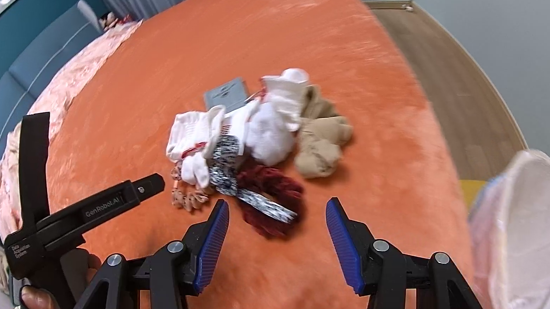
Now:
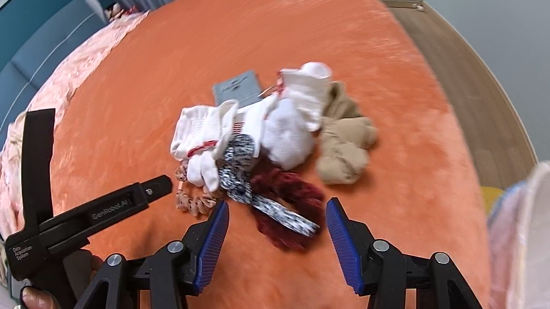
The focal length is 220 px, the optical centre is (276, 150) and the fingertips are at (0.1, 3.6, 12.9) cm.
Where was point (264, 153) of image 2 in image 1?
[248, 152]
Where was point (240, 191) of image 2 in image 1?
[227, 185]
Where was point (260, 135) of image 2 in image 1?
[243, 135]
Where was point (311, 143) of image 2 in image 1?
[291, 142]
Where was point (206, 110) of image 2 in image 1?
[197, 115]
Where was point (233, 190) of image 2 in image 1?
[221, 185]
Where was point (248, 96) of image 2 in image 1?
[236, 101]
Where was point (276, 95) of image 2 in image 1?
[259, 100]
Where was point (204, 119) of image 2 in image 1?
[195, 123]
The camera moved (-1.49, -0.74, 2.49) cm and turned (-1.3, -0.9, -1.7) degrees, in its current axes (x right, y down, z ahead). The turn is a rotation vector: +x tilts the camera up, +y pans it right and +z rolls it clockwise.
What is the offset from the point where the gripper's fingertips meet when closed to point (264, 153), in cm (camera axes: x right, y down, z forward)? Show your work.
Same point in image 1: (248, 152)
Lens distortion: too large to triangulate
Depth ≈ 20.6 cm
Right of the camera = (x − centre x) × depth ÷ focal length = (264 − 276) × 20.6 ÷ 220 = -1.1 cm
Down from the camera = (y − centre y) × depth ÷ focal length = (153 − 150) × 20.6 ÷ 220 = 0.3 cm
Offset = (right, down, depth) − fingertips = (-1.1, 0.3, 20.6) − (0.1, 3.6, 12.9) = (-1.2, -3.3, 7.7) cm
Is that point where the fingertips would close? no
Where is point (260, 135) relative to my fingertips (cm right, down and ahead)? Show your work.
Same point in image 1: (243, 135)
Lens distortion: small
With the camera's turn undone = (243, 135) rotated by (1.3, 0.9, 1.7) degrees = (247, 129)
Disparity in x = 247 − 260 = -13 px
Pixels from centre = 247 − 276 = -29 px
Depth = (focal length × move right − pixels from centre × move ahead) ÷ disparity = (220 × (-1.49) − (-29) × 2.49) ÷ (-13) = (-327.8 − (-72.21)) ÷ (-13) = -255.59 ÷ (-13) = 19.7 cm
Right of the camera = (x − centre x) × depth ÷ focal length = (260 − 276) × 19.7 ÷ 220 = -1.4 cm
Down from the camera = (y − centre y) × depth ÷ focal length = (135 − 150) × 19.7 ÷ 220 = -1.3 cm
Offset = (right, down, depth) − fingertips = (-1.4, -1.3, 19.7) − (0.1, 3.6, 12.9) = (-1.5, -4.9, 6.8) cm
Is that point where the fingertips would close? no
